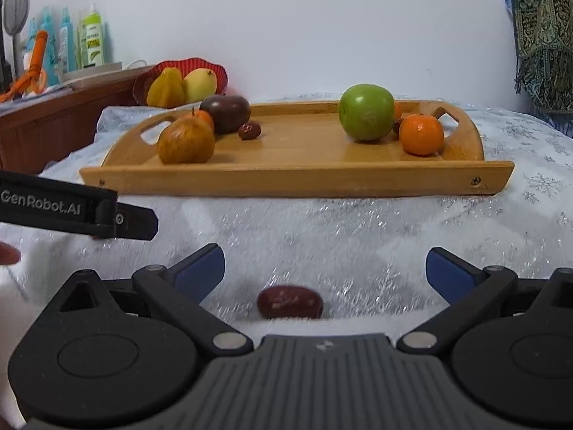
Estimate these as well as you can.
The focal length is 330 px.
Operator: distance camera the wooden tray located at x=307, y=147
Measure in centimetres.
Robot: 32.5cm
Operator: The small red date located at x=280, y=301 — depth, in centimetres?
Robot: 13.9cm
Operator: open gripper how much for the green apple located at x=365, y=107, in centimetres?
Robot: 5.6cm
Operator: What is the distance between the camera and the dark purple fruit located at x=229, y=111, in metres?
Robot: 0.373m
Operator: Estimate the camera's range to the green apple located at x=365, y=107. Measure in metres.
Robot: 0.308m
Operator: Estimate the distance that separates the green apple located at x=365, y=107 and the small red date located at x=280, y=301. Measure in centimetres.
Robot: 21.5cm
